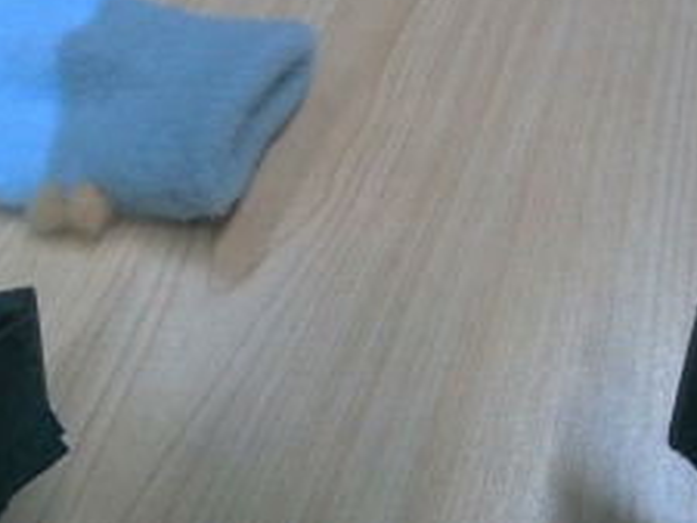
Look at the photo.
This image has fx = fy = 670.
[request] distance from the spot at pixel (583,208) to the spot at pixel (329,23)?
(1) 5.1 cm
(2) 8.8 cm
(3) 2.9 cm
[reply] 2
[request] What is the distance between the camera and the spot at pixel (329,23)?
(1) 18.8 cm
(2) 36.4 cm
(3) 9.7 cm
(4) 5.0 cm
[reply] 1
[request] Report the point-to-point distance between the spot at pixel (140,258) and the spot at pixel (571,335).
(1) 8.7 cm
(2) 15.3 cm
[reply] 1
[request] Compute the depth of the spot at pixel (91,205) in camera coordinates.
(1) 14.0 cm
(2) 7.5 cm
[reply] 1
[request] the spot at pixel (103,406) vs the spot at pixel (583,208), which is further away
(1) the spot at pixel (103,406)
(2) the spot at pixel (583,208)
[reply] 2
